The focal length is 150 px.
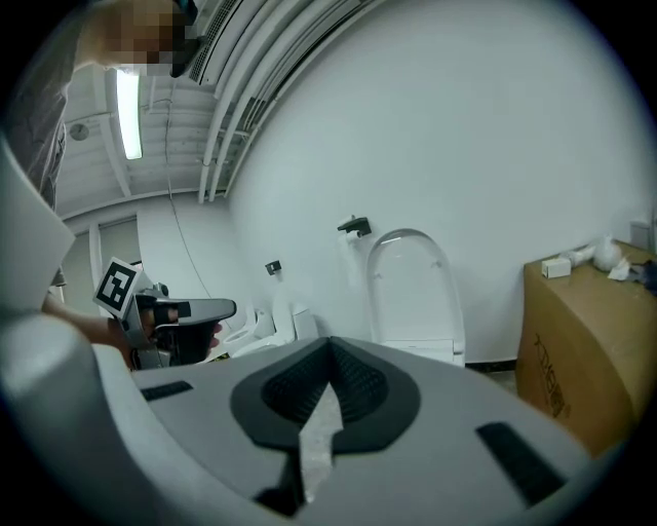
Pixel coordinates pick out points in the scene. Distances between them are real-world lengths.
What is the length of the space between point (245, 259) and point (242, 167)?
1381mm

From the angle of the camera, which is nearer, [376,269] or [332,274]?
[376,269]

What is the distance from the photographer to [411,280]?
1.958 ft

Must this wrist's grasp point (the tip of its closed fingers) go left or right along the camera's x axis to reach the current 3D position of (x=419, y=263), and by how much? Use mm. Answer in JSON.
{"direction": "right", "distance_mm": 374}

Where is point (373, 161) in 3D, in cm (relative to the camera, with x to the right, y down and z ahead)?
(25.4, -56.0, 76.9)

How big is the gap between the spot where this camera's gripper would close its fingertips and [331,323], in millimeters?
1333

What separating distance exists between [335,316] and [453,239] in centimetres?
102.9

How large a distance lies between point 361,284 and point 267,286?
1.472m

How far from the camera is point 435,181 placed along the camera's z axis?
60.1cm

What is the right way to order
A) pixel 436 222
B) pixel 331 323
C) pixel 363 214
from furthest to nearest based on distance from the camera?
pixel 331 323 > pixel 363 214 > pixel 436 222

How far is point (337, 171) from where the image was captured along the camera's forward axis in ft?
3.059

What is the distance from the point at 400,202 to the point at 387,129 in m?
0.416

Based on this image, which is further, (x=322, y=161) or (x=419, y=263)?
(x=322, y=161)

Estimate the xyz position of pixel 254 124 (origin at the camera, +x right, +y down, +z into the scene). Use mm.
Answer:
(-796, -1467, 1252)

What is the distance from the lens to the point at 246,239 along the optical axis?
2138 mm

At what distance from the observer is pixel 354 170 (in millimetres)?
853

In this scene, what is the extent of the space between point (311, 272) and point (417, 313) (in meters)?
0.929

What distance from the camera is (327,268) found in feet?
3.940

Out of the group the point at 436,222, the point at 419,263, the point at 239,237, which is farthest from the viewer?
the point at 239,237

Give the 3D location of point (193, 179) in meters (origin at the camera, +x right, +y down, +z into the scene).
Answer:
(-2.070, -1.260, 1.771)

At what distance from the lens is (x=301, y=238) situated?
1323 mm

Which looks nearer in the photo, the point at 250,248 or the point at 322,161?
the point at 322,161

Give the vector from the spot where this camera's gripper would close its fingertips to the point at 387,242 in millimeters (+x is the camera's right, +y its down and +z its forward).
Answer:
(268, -133, 549)

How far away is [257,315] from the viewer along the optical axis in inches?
68.09

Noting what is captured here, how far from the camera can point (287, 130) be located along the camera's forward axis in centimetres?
111.2

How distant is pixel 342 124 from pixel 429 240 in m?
0.896

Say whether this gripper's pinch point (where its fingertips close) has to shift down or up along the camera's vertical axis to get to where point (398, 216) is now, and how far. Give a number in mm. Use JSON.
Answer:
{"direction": "up", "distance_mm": 291}
